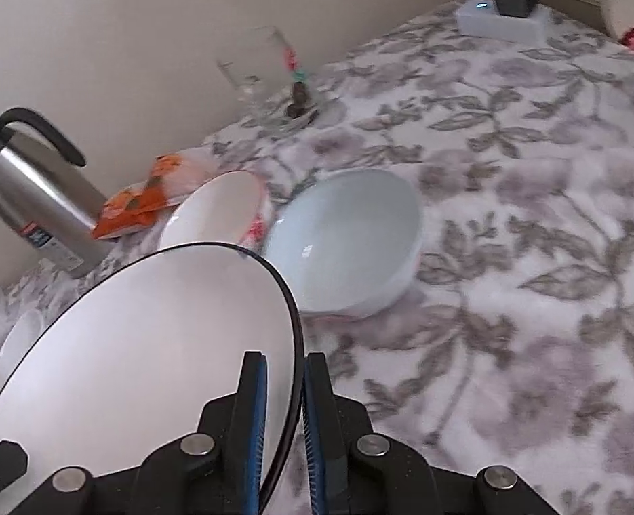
does the tablecloth at (x=576, y=319) sit closer to the lens than the surface at (x=43, y=156) does
Answer yes or no.
=> Yes.
Calculate the distance from the surface at (x=335, y=343) to the surface at (x=43, y=156). I need it in mm. Roughly is fine.
=> 449 millimeters.
What distance is the surface at (x=384, y=421) from the camera at? I need it in mm. Roughly is fine.
=> 235 millimeters.
What depth does the camera see the surface at (x=70, y=299) at? I need it in mm. Roughly is fine.
=> 514 millimeters.
